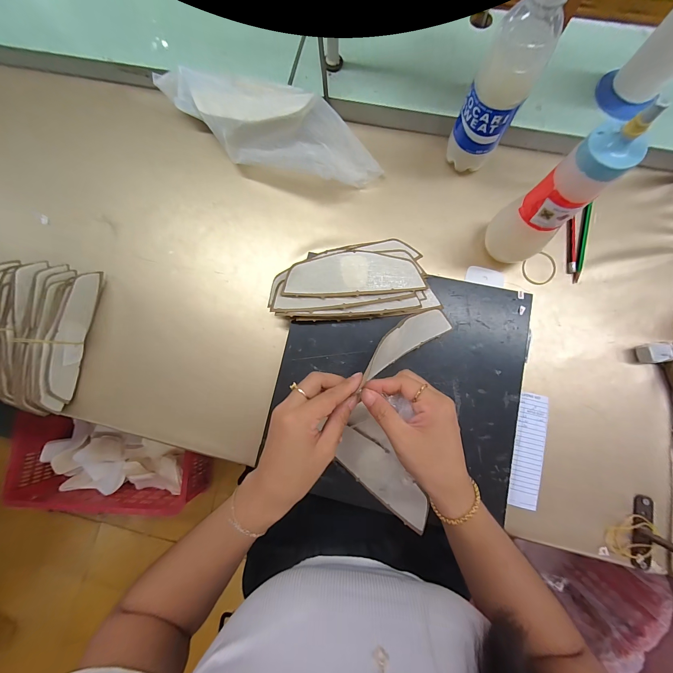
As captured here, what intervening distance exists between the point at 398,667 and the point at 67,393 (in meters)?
0.479

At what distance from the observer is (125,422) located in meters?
0.394

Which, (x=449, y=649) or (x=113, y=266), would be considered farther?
(x=113, y=266)

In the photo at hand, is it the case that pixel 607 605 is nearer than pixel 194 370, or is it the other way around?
pixel 194 370

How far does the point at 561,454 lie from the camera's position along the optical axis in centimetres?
36.9

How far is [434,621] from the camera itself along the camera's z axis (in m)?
0.216

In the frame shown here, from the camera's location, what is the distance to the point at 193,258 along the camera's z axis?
16.58 inches

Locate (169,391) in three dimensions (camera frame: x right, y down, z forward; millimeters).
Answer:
(-230, 76, 397)

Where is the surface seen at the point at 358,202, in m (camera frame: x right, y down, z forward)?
(0.032, -0.199, 0.425)

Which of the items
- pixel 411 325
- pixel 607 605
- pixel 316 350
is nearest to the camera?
pixel 411 325

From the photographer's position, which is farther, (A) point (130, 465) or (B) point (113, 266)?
(A) point (130, 465)

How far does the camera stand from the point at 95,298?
0.414 metres

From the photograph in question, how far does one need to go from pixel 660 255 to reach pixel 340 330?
0.449 metres

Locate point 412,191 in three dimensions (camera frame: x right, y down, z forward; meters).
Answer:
(0.112, -0.214, 0.424)

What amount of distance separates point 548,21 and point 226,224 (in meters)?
0.413

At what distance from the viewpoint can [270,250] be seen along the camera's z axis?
0.421 metres

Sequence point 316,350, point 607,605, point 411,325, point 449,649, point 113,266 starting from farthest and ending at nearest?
1. point 607,605
2. point 113,266
3. point 316,350
4. point 411,325
5. point 449,649

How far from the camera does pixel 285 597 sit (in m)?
0.231

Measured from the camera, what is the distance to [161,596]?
264 millimetres

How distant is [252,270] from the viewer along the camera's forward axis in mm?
418

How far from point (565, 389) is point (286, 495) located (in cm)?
37.2

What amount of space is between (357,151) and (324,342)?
27.8 cm

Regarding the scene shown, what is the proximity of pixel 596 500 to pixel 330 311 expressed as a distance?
0.404 m
